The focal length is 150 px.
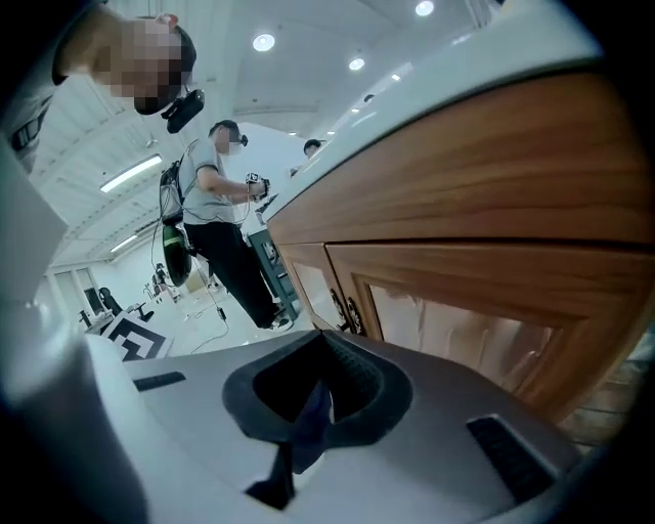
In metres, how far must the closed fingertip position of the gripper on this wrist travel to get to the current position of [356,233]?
0.091

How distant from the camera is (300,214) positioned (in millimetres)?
219

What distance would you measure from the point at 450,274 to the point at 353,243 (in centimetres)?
9.1

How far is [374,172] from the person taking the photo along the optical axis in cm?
9.7

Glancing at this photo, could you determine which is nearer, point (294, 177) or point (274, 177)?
point (294, 177)

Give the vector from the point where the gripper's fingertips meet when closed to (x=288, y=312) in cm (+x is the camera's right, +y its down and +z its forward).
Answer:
(-27.4, 39.3, 105.9)

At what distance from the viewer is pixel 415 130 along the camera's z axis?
0.062 meters

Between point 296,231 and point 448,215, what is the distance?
0.224m

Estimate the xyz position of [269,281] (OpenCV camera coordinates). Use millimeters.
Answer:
(-409, 194, 1128)

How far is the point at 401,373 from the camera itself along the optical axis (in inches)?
2.05

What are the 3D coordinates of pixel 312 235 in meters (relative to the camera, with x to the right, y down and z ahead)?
(-0.016, -0.029, 0.218)

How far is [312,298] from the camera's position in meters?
0.396

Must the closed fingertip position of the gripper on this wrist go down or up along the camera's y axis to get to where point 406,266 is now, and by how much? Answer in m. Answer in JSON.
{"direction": "up", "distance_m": 0.045}

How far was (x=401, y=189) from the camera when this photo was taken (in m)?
0.087

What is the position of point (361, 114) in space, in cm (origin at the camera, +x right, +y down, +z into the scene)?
(2.4, -9.1, 7.6)

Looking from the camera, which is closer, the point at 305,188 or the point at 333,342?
the point at 333,342

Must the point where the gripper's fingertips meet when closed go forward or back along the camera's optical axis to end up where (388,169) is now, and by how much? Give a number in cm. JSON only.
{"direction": "back", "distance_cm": 1.9}

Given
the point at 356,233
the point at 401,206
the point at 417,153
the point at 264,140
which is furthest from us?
the point at 264,140

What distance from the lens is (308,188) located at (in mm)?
172

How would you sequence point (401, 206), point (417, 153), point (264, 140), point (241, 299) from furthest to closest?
point (264, 140) > point (241, 299) > point (401, 206) > point (417, 153)

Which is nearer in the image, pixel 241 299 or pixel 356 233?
pixel 356 233

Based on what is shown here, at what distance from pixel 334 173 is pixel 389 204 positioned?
59 millimetres

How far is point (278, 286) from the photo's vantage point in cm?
114.3

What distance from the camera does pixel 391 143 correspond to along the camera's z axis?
0.251 ft

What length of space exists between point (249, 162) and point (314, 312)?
12.026 feet

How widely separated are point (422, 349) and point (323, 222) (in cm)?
18.4
